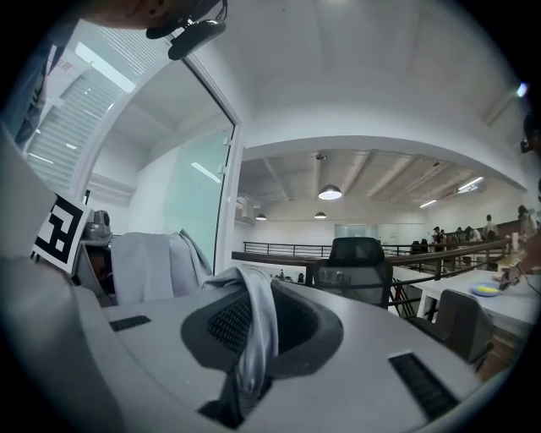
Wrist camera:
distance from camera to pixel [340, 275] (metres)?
0.68
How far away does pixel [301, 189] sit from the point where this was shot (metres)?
5.64
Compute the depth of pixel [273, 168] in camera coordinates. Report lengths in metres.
4.20
